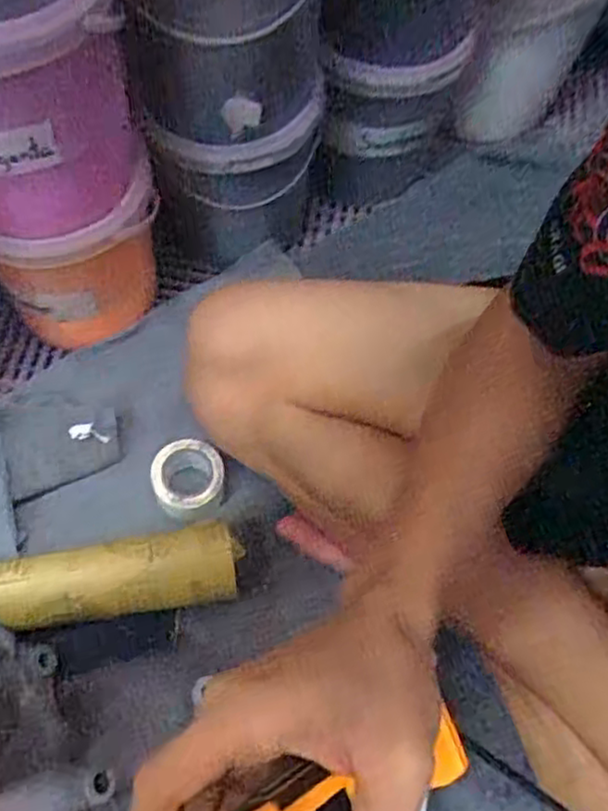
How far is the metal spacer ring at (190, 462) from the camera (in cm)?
59.8
